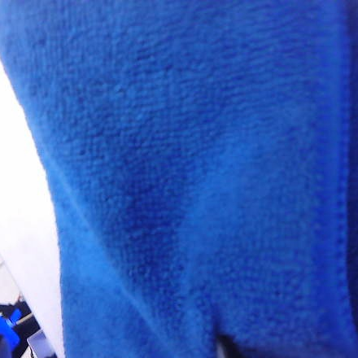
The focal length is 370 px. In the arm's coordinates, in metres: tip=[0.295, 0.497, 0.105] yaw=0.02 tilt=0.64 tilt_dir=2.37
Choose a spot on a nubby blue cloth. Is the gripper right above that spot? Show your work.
Nubby blue cloth: at (207, 203)
Where the gripper would land: (160, 300)
Error right in the image ≈ 0.012 m
Error up in the image ≈ 0.032 m
Image right, in the arm's axes = (cos(yaw), sin(yaw)) = (cos(0.02), sin(0.02)) = (1.000, 0.020)
Image up, in the arm's axes = (-sin(yaw), cos(yaw)) = (-0.020, 1.000)
Move = error right × image right + error up × image up = 0.012 × (1.000, 0.020) + 0.032 × (-0.020, 1.000) = (0.011, 0.032) m
New position = tip + move = (0.295, 0.497) + (0.011, 0.032) = (0.306, 0.529) m
Distance to move = √(0.011² + 0.032²) = 0.034 m
Lined up (within 0.02 m)? 0.034 ≥ 0.02, so no
